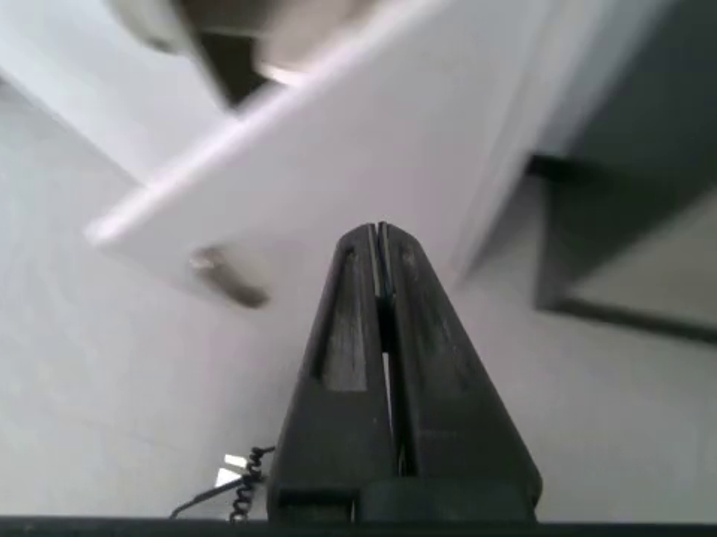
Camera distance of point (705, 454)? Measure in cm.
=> 96.3 cm
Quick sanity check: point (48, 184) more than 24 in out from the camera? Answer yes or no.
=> Yes
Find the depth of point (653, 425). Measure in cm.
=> 98.0 cm
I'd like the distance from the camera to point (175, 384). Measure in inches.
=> 42.1 in
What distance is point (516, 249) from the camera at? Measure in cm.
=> 105.8 cm
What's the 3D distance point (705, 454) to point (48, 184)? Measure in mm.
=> 1561 mm
